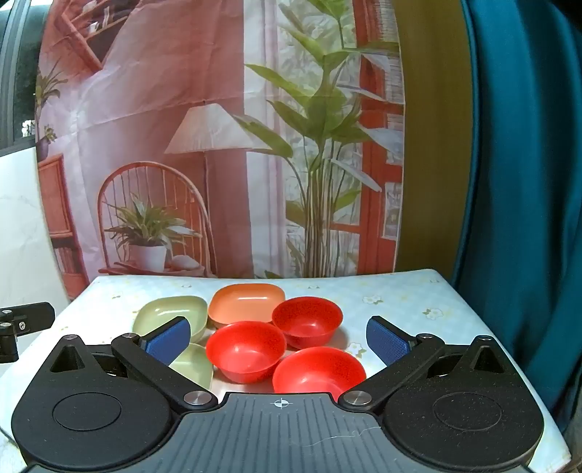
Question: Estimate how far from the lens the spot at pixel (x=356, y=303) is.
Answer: The depth is 548 millimetres.

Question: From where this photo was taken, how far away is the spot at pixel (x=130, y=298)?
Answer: I'd estimate 585 millimetres.

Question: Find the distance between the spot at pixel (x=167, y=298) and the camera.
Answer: I'd estimate 538 millimetres.

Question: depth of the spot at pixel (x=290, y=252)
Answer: About 724 millimetres from the camera.

